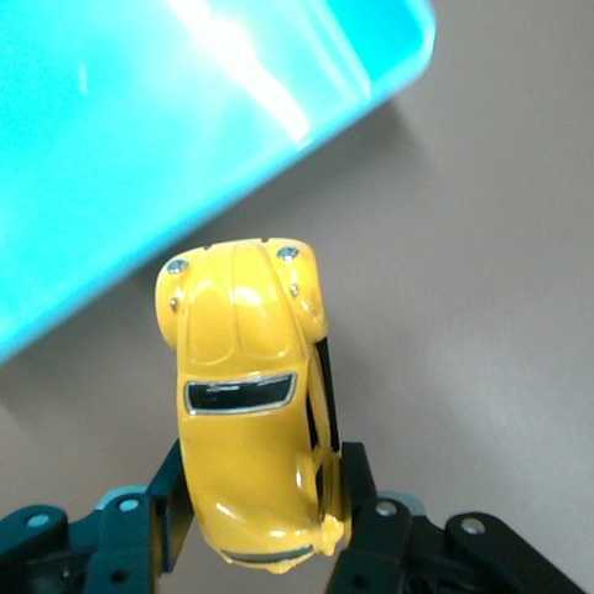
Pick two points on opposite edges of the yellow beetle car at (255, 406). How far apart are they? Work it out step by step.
True span ≈ 9.7 cm
Opposite edges: (228, 243), (283, 570)
Span in pixels = √((283 − 228)² + (570 − 243)²) = 332 px
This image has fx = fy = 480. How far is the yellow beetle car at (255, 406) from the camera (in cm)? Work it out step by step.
Distance = focal length × true span ÷ span in pixels = 480 × 9.7 ÷ 332 = 14.0 cm
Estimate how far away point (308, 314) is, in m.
0.135
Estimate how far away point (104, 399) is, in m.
0.335
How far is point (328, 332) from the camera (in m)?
0.322
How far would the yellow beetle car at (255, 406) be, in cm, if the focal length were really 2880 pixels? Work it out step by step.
Distance = focal length × true span ÷ span in pixels = 2880 × 9.7 ÷ 332 = 84.1 cm
